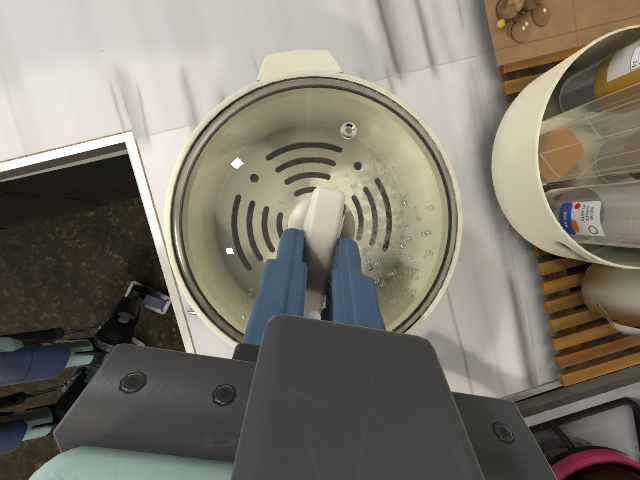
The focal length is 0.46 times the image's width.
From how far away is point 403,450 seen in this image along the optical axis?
0.039 meters

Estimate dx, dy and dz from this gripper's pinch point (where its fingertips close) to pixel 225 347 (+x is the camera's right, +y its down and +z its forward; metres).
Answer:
(-0.109, 0.118, 0.205)

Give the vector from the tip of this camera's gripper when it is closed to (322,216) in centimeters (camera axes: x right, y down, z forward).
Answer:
(0.3, -2.0, -1.2)

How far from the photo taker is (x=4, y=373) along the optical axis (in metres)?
0.576

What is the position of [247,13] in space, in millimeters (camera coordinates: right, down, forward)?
(-80, -251, 342)

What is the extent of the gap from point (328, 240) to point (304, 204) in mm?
35

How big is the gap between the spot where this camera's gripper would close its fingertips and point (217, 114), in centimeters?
10.6

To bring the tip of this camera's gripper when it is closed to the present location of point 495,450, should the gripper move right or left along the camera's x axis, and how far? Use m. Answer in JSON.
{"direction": "right", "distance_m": 0.039}

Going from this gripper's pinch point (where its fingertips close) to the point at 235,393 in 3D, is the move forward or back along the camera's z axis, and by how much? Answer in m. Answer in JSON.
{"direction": "back", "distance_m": 0.095}

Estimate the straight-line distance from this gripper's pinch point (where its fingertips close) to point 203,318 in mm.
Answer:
88

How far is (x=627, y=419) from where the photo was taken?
40.2 cm

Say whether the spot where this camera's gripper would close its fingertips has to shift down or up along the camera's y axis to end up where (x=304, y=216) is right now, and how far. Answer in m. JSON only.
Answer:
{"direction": "up", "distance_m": 0.021}

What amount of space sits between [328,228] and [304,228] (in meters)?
0.026

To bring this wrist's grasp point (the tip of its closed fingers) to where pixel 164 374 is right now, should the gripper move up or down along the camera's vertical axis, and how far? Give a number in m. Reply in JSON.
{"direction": "down", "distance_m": 0.019}

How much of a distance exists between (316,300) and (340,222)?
40 mm

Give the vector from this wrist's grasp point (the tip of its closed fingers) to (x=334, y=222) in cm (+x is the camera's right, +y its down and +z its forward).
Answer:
(0.9, -1.7, -1.1)

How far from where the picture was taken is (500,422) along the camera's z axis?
0.230ft

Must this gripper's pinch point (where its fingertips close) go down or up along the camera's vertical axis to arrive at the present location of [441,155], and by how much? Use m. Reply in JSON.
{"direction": "up", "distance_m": 0.063}

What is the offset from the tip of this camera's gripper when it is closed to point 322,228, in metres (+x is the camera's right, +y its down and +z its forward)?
(0.003, -0.014, -0.012)

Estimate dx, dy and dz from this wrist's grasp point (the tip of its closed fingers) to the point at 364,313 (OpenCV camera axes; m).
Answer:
(0.017, 0.017, -0.052)
